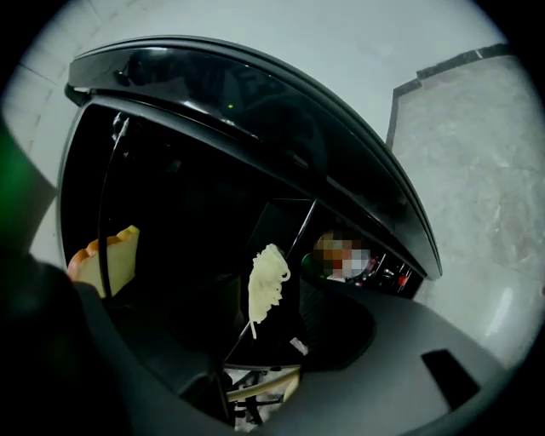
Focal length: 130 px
The point at (255, 242) has a depth from the camera of 321 millimeters.
The real-world distance between the point at (275, 202) and the point at (254, 241) is approximately 113 millimeters.
The point at (255, 242) and the point at (354, 253) are 227 millimeters apart.
